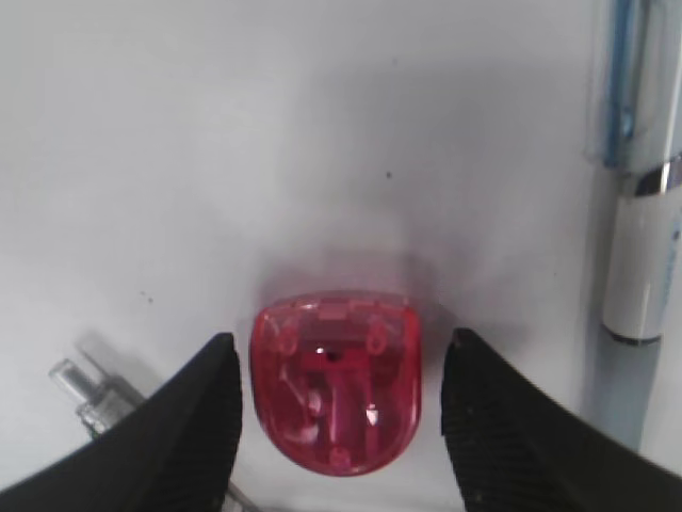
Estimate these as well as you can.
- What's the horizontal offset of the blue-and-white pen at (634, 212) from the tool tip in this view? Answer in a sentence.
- Relative to the jaws, the side-to-side position of the blue-and-white pen at (634, 212) is 5.6 cm to the right.
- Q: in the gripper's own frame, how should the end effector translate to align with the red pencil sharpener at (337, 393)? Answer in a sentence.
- In its own frame, the gripper should go toward the red pencil sharpener at (337, 393) by 0.0 cm to the left and 0.3 cm down.
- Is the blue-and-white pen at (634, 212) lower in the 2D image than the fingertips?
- No.
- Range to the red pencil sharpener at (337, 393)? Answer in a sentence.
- As far as I can tell, the red pencil sharpener at (337, 393) is 11.1 cm from the camera.
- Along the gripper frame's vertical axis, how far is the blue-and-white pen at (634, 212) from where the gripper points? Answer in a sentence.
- To line the gripper up with the blue-and-white pen at (634, 212) in its own frame, it must move 3.6 cm up.
